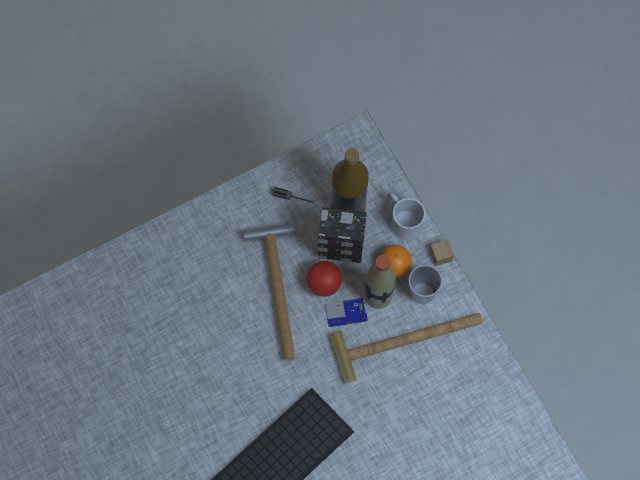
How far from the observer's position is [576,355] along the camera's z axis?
461.1 cm

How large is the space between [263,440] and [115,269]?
501 mm

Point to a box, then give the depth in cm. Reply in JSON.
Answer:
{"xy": [341, 234], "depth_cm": 375.7}

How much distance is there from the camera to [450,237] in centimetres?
471.3

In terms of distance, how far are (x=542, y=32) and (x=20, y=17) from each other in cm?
143.2

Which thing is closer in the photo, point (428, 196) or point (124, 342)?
point (124, 342)

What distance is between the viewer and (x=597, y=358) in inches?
181.46

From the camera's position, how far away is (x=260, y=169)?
396.2 cm

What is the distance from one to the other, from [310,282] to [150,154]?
1.104 m

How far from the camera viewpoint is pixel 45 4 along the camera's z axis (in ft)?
16.159

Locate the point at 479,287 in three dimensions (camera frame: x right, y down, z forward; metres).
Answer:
(0.416, 0.124, 4.669)

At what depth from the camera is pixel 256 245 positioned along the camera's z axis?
3.904m

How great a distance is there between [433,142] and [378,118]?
0.532ft

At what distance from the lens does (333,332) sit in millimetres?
3815

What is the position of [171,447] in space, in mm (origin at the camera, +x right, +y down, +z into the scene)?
(-311, 435, 3756)

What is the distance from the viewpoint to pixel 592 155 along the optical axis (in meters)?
4.793

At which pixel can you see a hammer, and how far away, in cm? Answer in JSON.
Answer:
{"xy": [394, 342], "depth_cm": 380.8}

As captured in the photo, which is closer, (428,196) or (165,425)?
(165,425)
